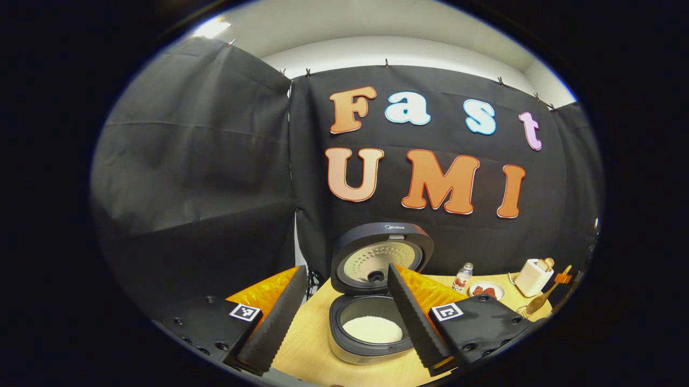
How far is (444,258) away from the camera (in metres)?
0.741

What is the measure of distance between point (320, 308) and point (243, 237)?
18.98 inches

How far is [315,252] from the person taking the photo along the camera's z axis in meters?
1.111

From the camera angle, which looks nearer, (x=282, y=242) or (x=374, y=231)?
(x=374, y=231)

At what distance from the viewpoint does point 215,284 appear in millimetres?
479

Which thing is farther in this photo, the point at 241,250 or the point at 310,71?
the point at 310,71

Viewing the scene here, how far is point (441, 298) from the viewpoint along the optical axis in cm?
7.8

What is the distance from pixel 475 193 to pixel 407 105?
610 mm

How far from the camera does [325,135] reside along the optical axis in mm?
937

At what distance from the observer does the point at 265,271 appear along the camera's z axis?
31.20 inches

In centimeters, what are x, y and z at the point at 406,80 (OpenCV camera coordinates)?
(34.3, -72.7, 70.4)

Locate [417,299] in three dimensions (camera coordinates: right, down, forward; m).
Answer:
(0.047, 0.075, 0.084)

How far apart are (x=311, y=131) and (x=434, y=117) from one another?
71.6 cm

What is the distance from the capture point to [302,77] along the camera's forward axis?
90.0 centimetres

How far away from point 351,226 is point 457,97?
1.023 meters

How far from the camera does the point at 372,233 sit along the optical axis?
0.291m

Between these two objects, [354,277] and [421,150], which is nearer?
[354,277]
